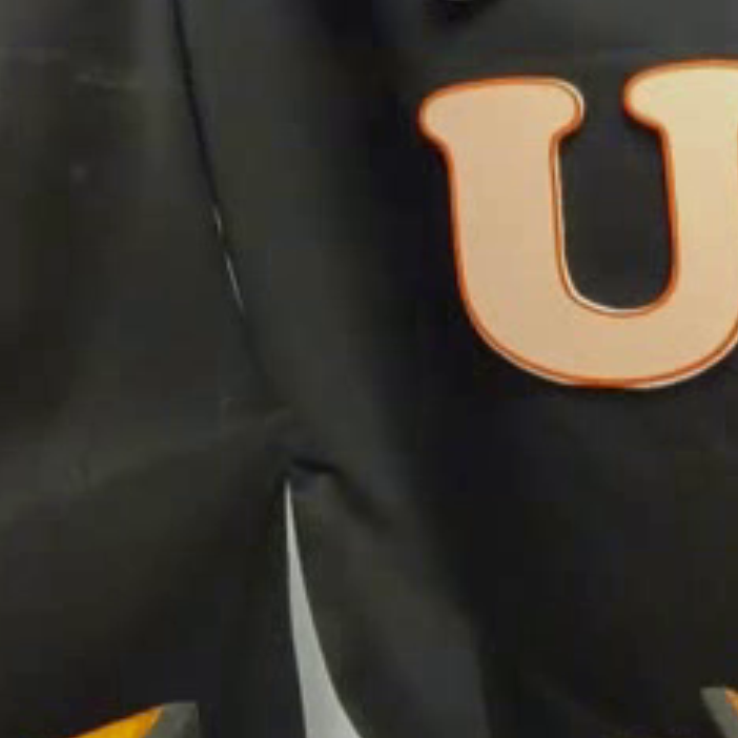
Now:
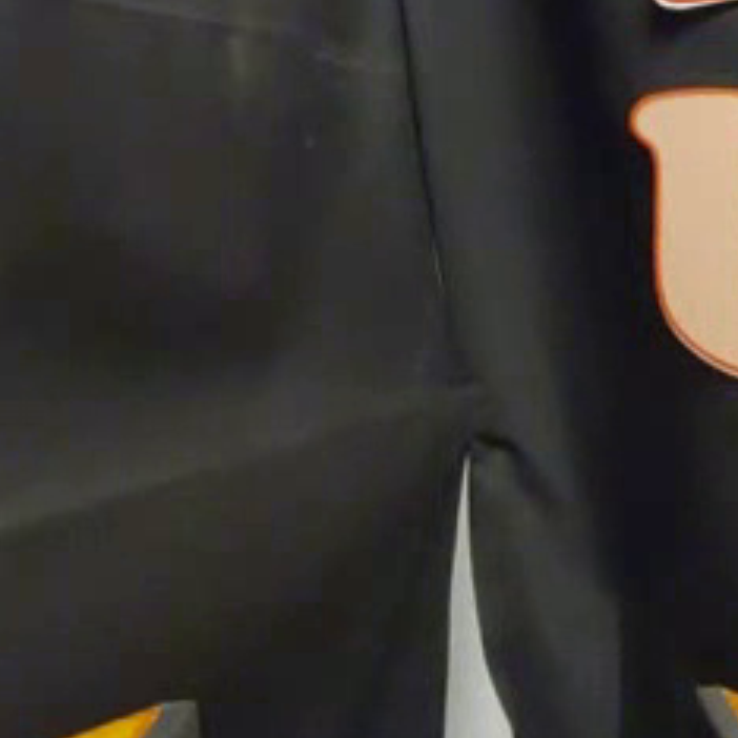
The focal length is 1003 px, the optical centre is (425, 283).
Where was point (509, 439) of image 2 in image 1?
[329, 462]
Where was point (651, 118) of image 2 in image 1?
[440, 114]
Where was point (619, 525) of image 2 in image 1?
[457, 539]
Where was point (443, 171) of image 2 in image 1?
[231, 187]
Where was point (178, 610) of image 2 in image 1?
out of view
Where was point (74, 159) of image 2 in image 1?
out of view
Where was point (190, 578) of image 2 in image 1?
out of view
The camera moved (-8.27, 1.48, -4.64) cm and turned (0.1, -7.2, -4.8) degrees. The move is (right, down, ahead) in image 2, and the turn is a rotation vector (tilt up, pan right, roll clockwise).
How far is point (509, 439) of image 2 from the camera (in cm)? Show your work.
Same point in image 1: (329, 462)
Lens distortion: too large to triangulate
Depth: about 112.5 cm
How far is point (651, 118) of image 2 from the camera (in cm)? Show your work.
Same point in image 1: (440, 114)
Lens distortion: too large to triangulate
Depth: about 99.4 cm
